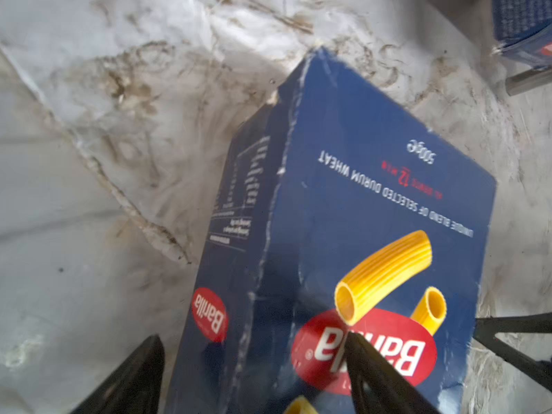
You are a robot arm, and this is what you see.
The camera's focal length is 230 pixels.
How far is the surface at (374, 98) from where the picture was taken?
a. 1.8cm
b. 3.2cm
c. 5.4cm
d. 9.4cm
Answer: d
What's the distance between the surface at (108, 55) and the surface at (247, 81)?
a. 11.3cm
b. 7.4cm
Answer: b
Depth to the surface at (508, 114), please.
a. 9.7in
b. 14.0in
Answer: b
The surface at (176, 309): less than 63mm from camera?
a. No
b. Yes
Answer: a
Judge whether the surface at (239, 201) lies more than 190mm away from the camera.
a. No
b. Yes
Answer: a
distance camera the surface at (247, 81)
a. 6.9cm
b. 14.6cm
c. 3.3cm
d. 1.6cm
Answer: b
